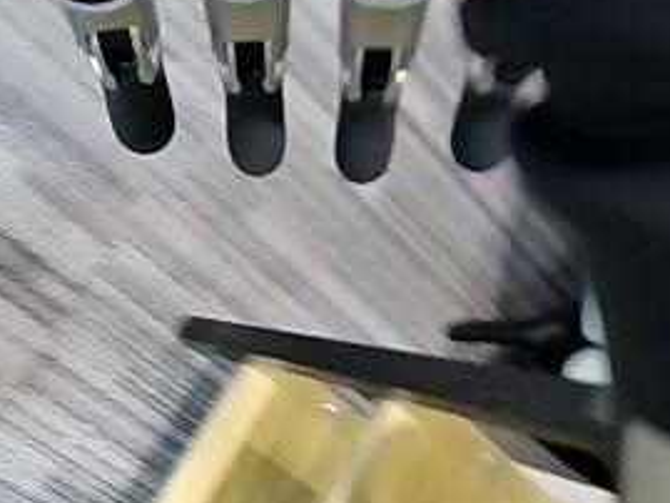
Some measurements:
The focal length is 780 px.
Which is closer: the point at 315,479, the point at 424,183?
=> the point at 315,479
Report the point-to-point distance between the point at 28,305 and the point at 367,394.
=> around 307 mm
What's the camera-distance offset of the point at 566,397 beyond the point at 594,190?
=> around 259 mm
